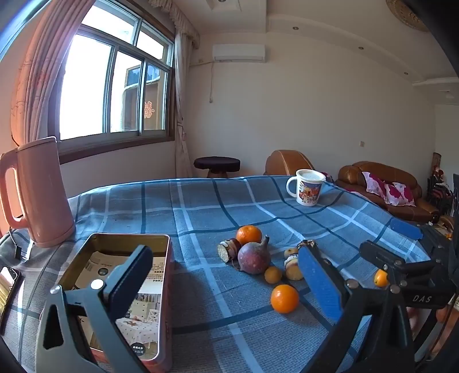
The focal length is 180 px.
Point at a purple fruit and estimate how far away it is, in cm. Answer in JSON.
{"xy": [254, 257], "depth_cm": 23.7}
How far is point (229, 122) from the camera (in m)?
2.436
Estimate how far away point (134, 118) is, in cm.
159.1
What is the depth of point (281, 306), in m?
0.172
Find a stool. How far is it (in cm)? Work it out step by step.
Position in the image: (219, 166)
Endpoints: (195, 166), (239, 167)
Size in pixels = sqrt((239 - 195)^2 + (167 - 166)^2) = 44 px
True size: about 55.9 cm
Depth = focal length * true size / size in pixels = 180 * 55.9 / 44 = 228.7 cm
